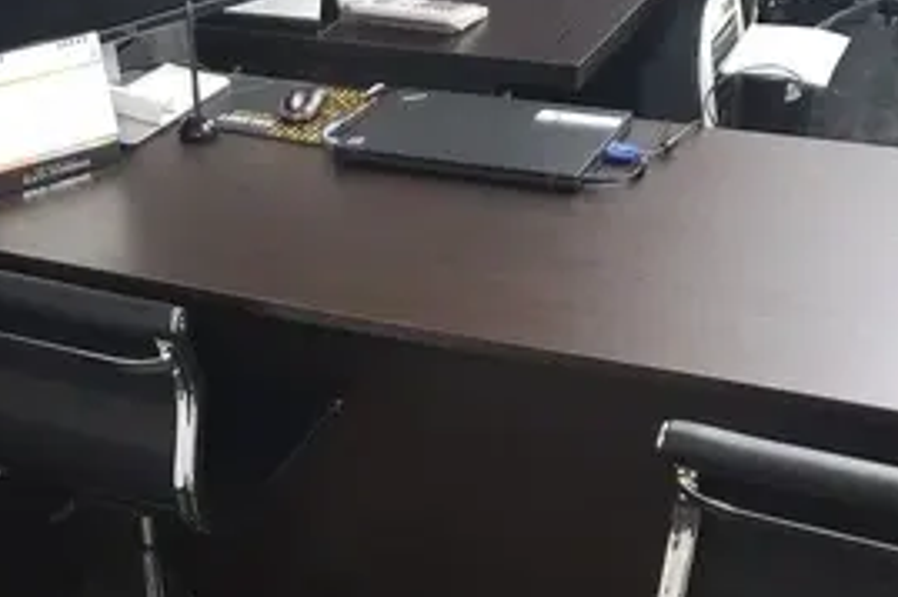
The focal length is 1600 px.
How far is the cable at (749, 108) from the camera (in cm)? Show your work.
Edge pixels: (655, 157), (824, 88)
True size: about 26.2 cm
Apparent size = sqrt((824 - 655)^2 + (157 - 88)^2) = 183 px
Distance from the camera = focal length * true size / apparent size = 1600 * 26.2 / 183 = 229.1 cm
